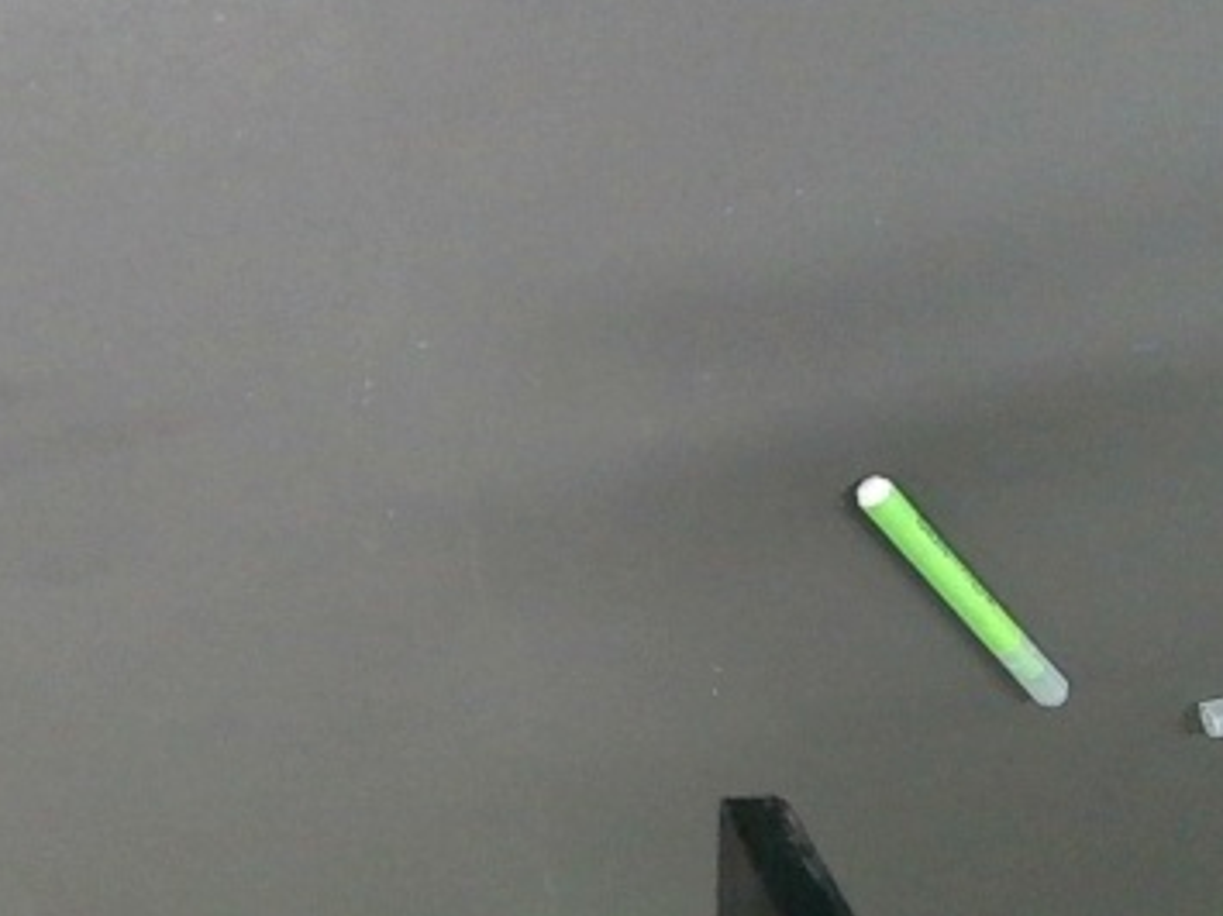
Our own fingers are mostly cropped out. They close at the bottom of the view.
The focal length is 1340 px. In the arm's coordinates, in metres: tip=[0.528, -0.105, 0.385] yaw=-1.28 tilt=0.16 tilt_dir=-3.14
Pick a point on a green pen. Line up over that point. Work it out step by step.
Green pen: at (883, 504)
Spot straight below the gripper: (433, 307)
Error right in the image: about 0.184 m
Error up in the image: about -0.084 m
Image right, in the arm's axes = (cos(yaw), sin(yaw)) = (cos(-1.28), sin(-1.28)) = (0.287, -0.958)
Image up, in the arm's axes = (-sin(yaw), cos(yaw)) = (0.958, 0.287)
Move = error right * image right + error up * image up = 0.184 * (0.287, -0.958) + (-0.084) * (0.958, 0.287) = (-0.028, -0.200) m
Goal = tip + move = (0.528, -0.105) + (-0.028, -0.200) = (0.500, -0.305) m
Length of the move = sqrt((-0.028)^2 + (-0.200)^2) = 0.202 m
Lined up to begin with (within 0.02 m)? 0.202 >= 0.02, so no
